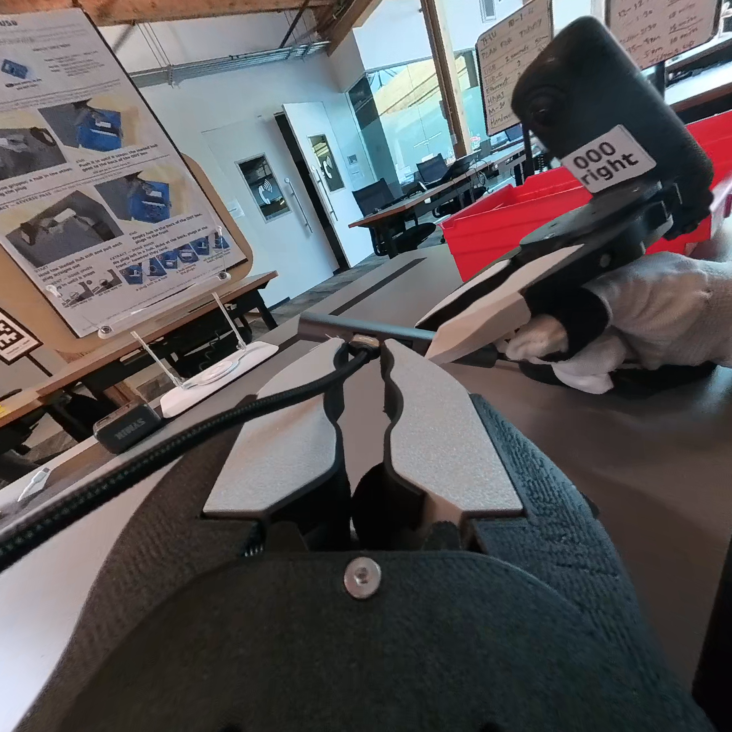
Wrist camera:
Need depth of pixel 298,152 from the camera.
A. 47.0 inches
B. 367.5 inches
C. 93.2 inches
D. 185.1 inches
D
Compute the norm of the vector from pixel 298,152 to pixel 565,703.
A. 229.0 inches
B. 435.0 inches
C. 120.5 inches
A
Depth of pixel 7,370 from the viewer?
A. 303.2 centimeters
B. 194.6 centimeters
A
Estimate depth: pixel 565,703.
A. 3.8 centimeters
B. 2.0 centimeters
A
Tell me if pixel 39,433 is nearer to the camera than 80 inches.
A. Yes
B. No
B
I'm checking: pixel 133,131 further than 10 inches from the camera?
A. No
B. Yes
B
